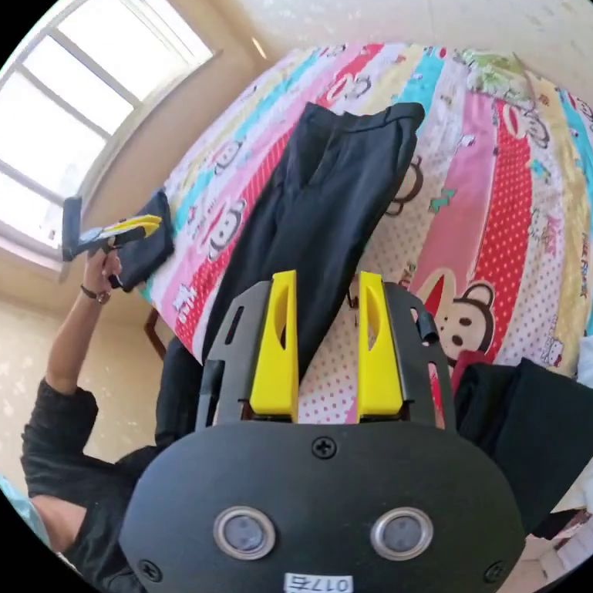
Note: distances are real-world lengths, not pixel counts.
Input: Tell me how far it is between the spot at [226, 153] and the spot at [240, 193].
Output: 29.2 cm
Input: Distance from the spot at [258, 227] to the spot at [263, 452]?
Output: 50.5 cm
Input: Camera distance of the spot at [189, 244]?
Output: 66.5 cm
